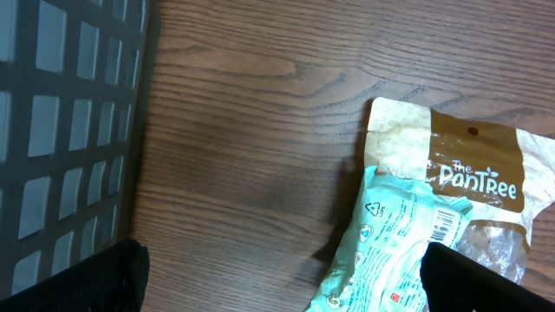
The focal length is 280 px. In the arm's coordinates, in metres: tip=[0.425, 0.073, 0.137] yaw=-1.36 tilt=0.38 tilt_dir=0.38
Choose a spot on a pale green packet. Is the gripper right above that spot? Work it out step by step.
Pale green packet: pixel (403, 217)
Where the gripper would land: (288, 182)
Error right in the picture ~ 0.076 m
Error up in the picture ~ -0.012 m
Picture right, in the arm's axes = (cos(yaw), sin(yaw)) = (cos(-1.36), sin(-1.36)) = (0.209, -0.978)
Picture up, in the arm's axes = (-sin(yaw), cos(yaw)) = (0.978, 0.209)
Move = error right * picture right + error up * picture up = 0.076 * (0.209, -0.978) + (-0.012) * (0.978, 0.209) = (0.004, -0.077) m
New position = tip + move = (0.425, 0.073) + (0.004, -0.077) = (0.429, -0.004) m
Length of the move = sqrt(0.004**2 + (-0.077)**2) = 0.077 m
Lined up (within 0.02 m)? 0.077 >= 0.02, so no
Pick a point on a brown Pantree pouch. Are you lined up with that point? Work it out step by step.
Brown Pantree pouch: pixel (482, 160)
Where the gripper would land: (288, 182)
Error right in the picture ~ 0.137 m
Error up in the picture ~ 0.023 m
Picture right, in the arm's axes = (cos(yaw), sin(yaw)) = (cos(-1.36), sin(-1.36)) = (0.209, -0.978)
Picture up, in the arm's axes = (-sin(yaw), cos(yaw)) = (0.978, 0.209)
Move = error right * picture right + error up * picture up = 0.137 * (0.209, -0.978) + 0.023 * (0.978, 0.209) = (0.051, -0.129) m
New position = tip + move = (0.425, 0.073) + (0.051, -0.129) = (0.476, -0.056) m
Length of the move = sqrt(0.051**2 + (-0.129)**2) = 0.139 m
Lined up (within 0.02 m)? 0.139 >= 0.02, so no
